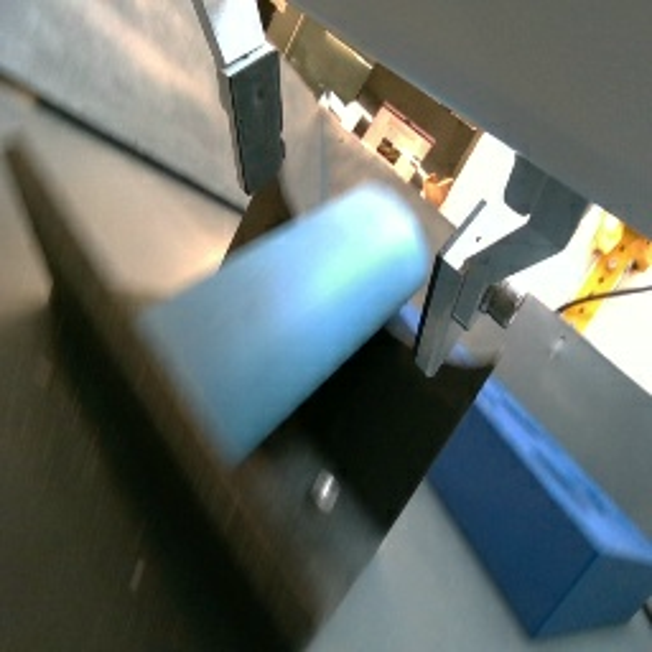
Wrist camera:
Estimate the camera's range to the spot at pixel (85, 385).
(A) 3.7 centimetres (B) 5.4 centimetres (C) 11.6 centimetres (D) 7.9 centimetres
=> (C) 11.6 centimetres
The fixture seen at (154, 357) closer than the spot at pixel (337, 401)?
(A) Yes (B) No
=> (A) Yes
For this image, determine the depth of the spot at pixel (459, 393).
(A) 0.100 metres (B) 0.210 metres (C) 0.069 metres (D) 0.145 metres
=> (D) 0.145 metres
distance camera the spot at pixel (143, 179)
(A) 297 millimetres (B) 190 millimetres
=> (A) 297 millimetres
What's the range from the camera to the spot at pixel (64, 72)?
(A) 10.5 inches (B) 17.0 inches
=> (A) 10.5 inches
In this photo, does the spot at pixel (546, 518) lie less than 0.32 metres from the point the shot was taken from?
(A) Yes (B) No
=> (A) Yes
